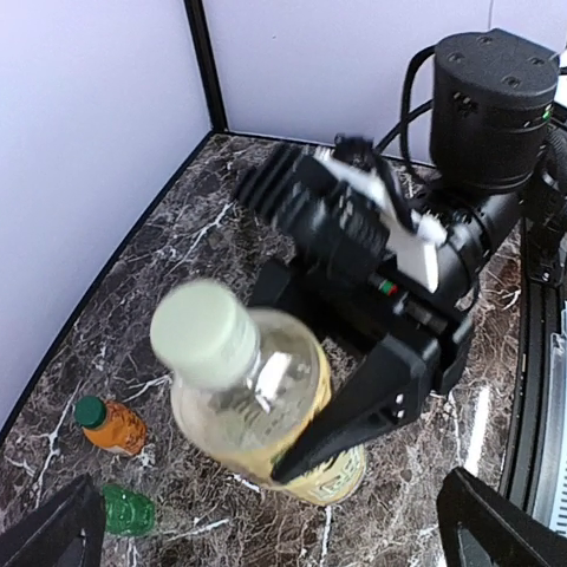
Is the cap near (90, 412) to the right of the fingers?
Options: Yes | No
No
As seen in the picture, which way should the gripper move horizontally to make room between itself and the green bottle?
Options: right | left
right
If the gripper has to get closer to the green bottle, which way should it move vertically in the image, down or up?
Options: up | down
down
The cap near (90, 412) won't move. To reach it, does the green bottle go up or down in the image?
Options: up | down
up
